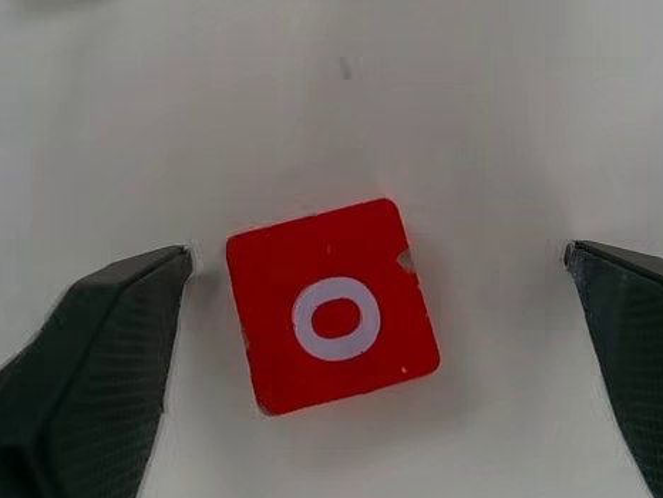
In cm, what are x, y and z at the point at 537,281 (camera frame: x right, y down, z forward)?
(4.2, 0.6, 11.2)

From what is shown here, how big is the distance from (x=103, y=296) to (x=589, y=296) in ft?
0.250

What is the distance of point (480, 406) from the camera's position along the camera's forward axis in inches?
4.25

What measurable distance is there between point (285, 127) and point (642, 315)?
0.257 ft

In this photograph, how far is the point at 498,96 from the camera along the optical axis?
0.119 meters

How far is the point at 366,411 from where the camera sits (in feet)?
0.366

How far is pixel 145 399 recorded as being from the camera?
8.1 cm

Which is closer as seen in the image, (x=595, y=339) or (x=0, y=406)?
(x=0, y=406)

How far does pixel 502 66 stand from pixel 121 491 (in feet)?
0.349

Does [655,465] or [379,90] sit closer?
[655,465]

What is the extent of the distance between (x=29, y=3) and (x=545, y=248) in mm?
124

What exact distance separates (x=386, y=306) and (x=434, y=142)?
0.039 metres

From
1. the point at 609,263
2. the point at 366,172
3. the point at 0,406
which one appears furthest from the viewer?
the point at 366,172

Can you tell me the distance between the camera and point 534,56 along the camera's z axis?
0.394ft

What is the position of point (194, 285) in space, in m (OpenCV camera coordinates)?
(-0.028, 0.007, 0.119)

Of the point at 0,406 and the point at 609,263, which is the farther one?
the point at 609,263

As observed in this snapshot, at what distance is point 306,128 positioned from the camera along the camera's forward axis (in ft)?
0.399

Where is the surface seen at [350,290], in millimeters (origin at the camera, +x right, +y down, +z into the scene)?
(4, 8, 103)

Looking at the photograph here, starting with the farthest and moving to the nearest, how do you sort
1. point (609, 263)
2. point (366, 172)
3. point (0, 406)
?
point (366, 172)
point (609, 263)
point (0, 406)

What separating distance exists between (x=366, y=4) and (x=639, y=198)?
0.239 feet

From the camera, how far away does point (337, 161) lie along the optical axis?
12.0cm

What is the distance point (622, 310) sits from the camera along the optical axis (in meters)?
0.084

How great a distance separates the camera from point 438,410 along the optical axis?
4.31 inches
